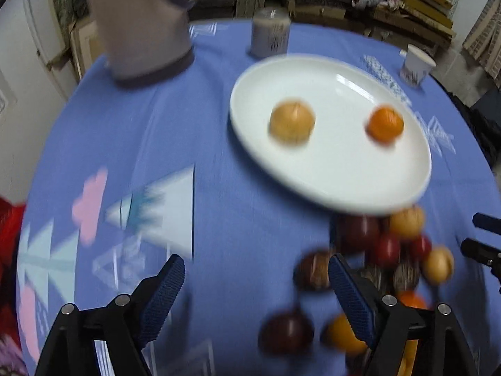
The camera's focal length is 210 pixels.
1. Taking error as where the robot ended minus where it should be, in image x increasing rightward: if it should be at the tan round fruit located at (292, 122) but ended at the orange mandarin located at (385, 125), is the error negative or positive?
positive
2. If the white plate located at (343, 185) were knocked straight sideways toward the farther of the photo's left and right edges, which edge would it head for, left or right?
left
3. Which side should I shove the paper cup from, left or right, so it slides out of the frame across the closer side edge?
left
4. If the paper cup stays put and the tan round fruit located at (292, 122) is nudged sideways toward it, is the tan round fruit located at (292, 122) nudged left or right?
right
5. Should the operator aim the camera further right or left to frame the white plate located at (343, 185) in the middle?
right
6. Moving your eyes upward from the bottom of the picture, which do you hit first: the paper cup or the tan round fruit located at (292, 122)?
the tan round fruit
